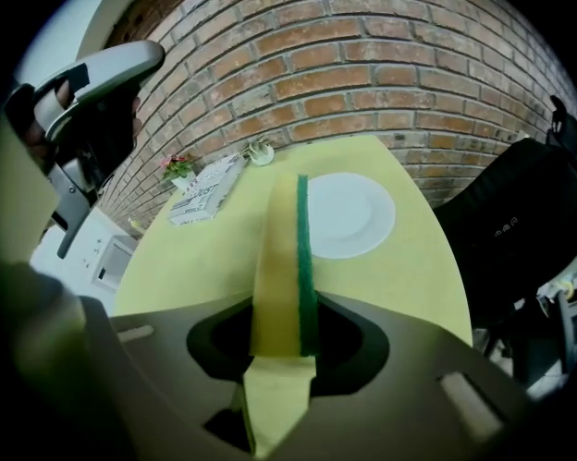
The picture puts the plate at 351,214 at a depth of 17.7 centimetres.
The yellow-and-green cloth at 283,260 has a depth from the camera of 10.5 centimetres.
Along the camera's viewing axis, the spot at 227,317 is 6.5 centimetres out.
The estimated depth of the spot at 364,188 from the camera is 18.9 centimetres.
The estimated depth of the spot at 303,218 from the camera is 12.2 centimetres.
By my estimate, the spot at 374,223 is 15.6 centimetres from the camera.
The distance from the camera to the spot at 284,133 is 34.3 centimetres.
